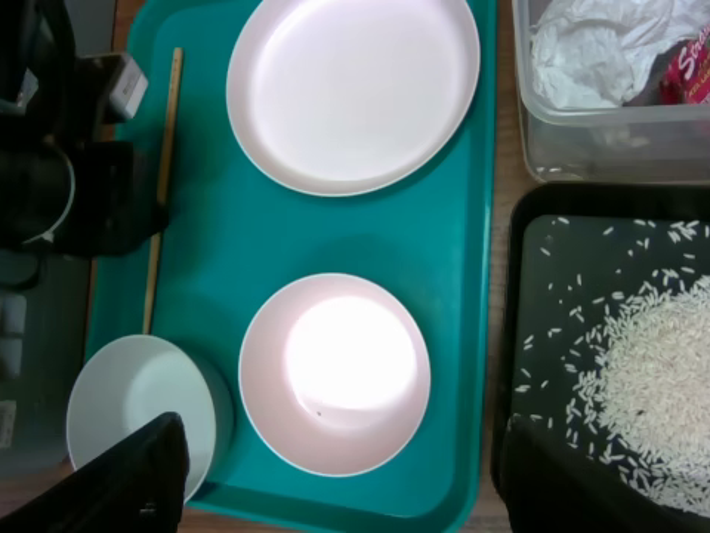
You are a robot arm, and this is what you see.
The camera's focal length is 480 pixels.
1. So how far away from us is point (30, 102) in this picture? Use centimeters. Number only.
23.0
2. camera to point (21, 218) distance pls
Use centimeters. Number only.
23.1
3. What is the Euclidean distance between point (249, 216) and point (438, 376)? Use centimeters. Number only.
18.2
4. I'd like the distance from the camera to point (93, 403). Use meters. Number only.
0.343
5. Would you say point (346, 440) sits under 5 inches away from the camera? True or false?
false
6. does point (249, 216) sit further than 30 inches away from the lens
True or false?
false
